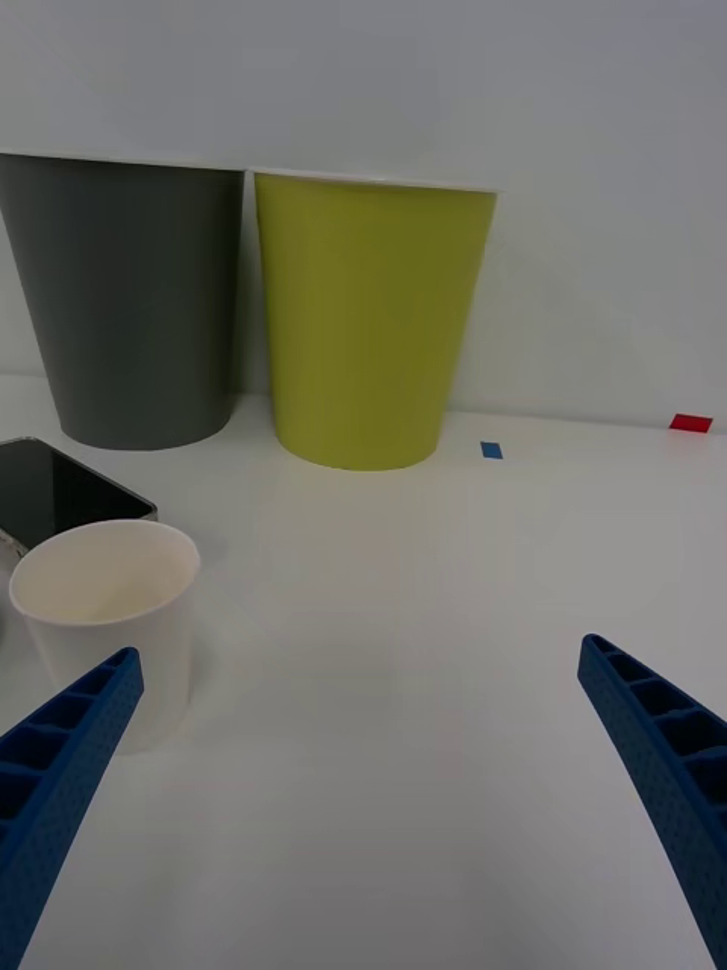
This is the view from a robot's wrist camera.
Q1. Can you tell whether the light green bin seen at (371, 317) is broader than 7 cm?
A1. yes

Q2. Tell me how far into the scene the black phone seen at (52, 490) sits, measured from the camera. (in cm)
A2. 37.8 cm

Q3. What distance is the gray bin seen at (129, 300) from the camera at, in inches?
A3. 17.7 in

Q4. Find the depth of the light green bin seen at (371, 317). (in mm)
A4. 448 mm

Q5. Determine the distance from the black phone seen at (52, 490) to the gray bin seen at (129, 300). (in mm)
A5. 162 mm

